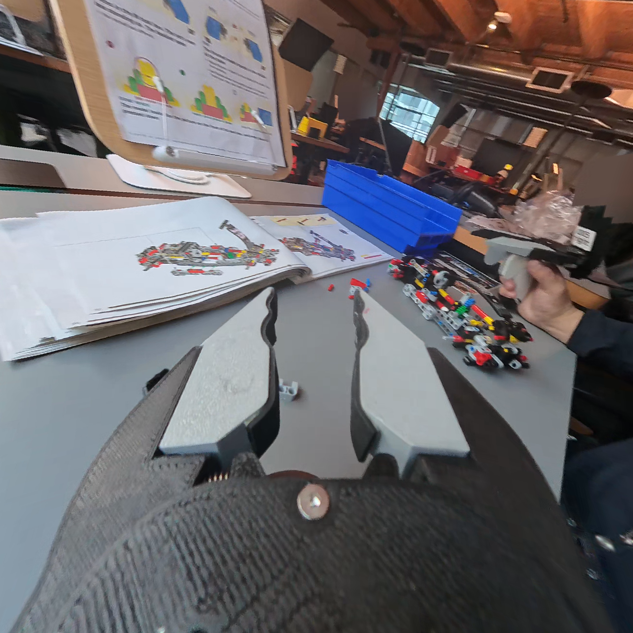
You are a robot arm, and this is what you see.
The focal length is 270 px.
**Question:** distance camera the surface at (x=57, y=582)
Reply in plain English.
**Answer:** Looks like 4.4 cm.

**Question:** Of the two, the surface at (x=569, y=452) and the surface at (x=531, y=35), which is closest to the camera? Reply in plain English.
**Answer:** The surface at (x=569, y=452) is closer to the camera.

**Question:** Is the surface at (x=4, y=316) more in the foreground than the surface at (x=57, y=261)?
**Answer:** yes

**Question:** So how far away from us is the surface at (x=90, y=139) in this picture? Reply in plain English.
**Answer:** It's roughly 205.2 cm from the lens.

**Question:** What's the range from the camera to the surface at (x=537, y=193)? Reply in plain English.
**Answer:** It's 425.2 cm away.

